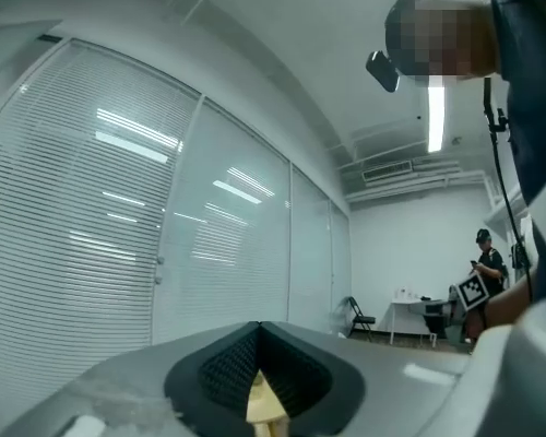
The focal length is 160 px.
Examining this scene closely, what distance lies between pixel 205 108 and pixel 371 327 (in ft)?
13.074

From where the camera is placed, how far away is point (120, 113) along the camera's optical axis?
602 millimetres

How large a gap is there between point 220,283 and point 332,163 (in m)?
3.019

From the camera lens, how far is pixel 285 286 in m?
1.365

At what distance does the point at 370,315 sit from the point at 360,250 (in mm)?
1263

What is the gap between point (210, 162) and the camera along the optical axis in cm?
102.1

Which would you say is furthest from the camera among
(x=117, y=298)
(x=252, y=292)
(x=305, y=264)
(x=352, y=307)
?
(x=352, y=307)

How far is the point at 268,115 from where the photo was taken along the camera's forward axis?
64.42 inches

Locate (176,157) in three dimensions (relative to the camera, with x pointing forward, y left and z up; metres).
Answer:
(0.835, 0.544, 0.363)

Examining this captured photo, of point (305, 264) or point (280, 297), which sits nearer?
point (280, 297)

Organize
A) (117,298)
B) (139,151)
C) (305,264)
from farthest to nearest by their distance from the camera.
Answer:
(305,264) → (139,151) → (117,298)

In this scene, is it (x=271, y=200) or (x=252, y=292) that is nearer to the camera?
(x=252, y=292)

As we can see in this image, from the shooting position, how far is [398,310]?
2351mm

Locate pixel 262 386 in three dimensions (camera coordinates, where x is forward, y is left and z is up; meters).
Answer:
(0.444, 0.021, -0.636)

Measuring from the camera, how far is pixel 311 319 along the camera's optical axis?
5.297ft

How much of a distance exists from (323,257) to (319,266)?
17.4 cm

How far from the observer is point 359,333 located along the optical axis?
2507mm

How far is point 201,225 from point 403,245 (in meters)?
3.421

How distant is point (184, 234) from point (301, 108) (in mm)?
2439

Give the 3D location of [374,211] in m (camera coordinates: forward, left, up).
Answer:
(3.192, -2.078, 0.178)

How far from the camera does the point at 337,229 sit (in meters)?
2.688

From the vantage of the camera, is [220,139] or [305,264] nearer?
[220,139]

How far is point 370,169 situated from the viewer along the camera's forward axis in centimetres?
272.6
